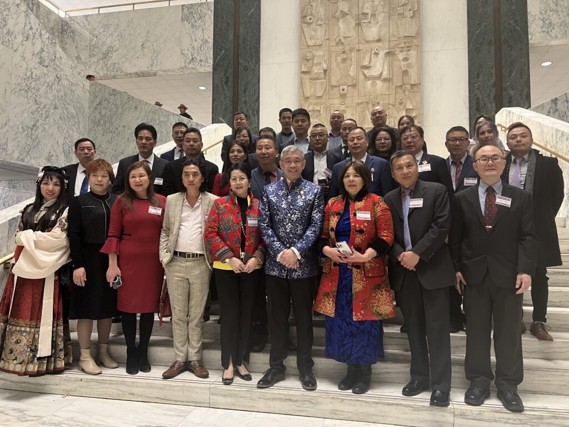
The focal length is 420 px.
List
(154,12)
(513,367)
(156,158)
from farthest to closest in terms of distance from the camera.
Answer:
(154,12), (156,158), (513,367)

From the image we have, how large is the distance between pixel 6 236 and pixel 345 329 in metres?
3.24

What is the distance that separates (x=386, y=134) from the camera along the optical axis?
405 cm

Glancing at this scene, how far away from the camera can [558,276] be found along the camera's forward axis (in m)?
4.03

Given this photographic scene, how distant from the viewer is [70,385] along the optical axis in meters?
3.28

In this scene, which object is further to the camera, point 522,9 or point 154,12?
point 154,12

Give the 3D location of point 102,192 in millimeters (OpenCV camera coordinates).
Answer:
(-1491, -171, 3477)

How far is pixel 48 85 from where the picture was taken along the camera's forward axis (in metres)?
8.42

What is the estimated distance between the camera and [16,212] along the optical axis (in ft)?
13.6

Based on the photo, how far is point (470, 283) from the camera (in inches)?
111

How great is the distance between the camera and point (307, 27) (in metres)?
8.39

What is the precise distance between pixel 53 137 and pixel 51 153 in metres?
0.33

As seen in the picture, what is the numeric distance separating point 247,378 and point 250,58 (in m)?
7.06

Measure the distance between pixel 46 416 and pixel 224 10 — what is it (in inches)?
322

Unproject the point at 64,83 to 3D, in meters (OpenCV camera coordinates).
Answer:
(-4.62, -2.73, 8.89)

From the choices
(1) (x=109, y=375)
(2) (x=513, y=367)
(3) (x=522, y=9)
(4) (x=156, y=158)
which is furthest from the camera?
(3) (x=522, y=9)

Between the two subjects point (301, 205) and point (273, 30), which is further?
point (273, 30)

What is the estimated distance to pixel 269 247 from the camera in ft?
10.1

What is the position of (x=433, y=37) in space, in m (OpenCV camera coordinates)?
(2.79, -3.28, 7.93)

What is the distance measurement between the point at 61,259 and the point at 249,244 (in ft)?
4.86

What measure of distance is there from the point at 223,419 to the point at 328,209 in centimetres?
162

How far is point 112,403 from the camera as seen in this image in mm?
3123

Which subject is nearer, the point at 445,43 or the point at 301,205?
the point at 301,205
